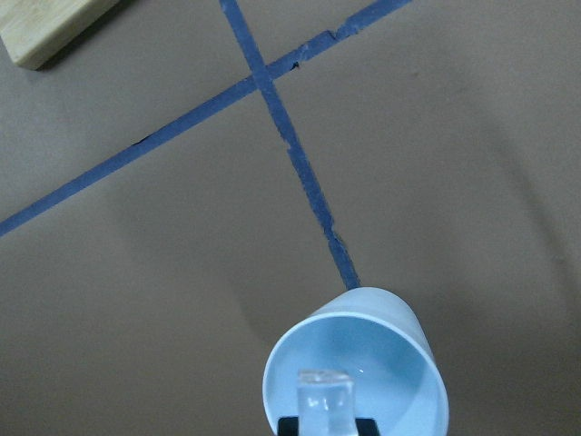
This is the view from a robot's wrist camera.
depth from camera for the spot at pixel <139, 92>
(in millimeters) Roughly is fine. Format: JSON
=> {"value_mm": 284}
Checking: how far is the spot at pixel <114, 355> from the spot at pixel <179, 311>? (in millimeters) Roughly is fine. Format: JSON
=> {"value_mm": 68}
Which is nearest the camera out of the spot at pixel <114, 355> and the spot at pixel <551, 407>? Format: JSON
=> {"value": "spot at pixel <551, 407>"}
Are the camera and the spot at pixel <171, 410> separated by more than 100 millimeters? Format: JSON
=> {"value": true}
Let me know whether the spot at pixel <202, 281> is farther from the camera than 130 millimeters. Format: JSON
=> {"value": true}
